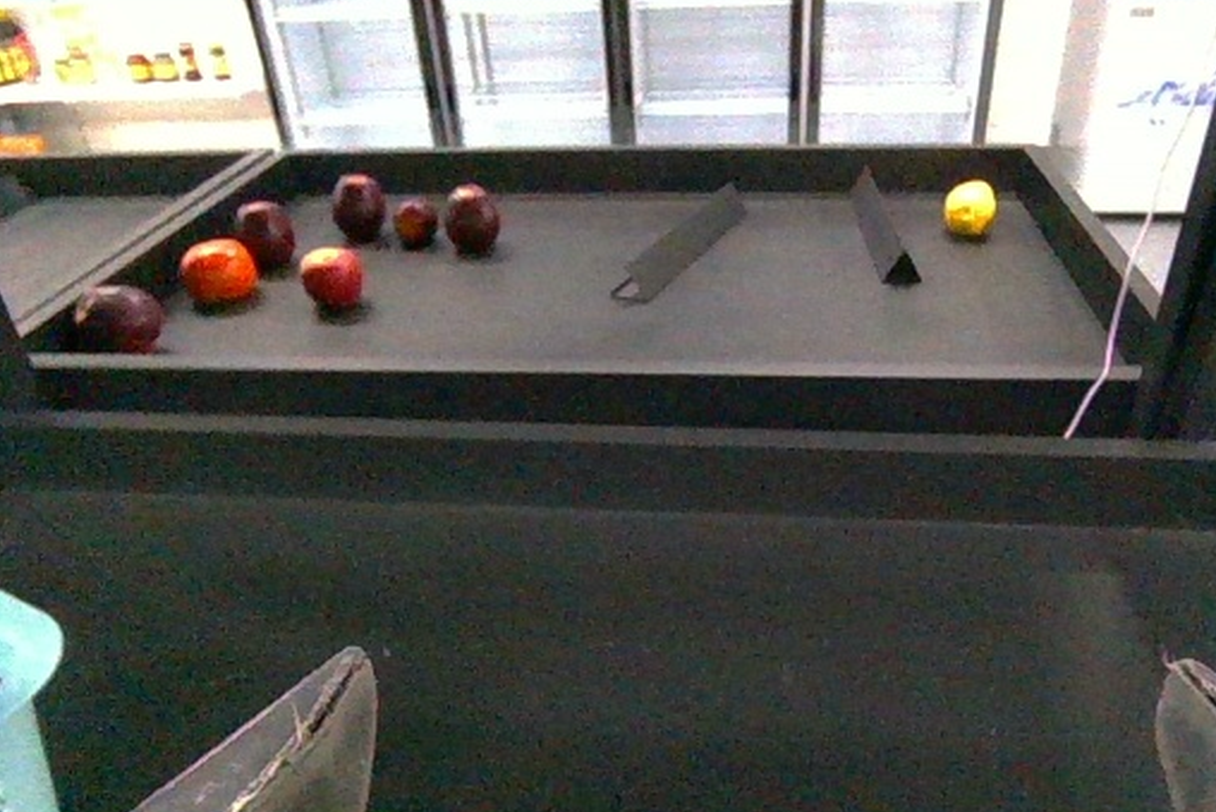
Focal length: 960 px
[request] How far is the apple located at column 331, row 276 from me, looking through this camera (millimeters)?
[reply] The apple located at column 331, row 276 sits about 1139mm away.
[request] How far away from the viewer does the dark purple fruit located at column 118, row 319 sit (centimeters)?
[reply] 102.5cm, roughly.
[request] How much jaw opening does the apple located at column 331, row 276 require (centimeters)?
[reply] About 7.3cm, judging by the image.
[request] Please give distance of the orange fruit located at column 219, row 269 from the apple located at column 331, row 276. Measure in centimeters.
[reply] Roughly 15.1cm in a straight line.
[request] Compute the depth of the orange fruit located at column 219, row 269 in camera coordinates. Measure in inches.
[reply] Estimated at 45.8in.
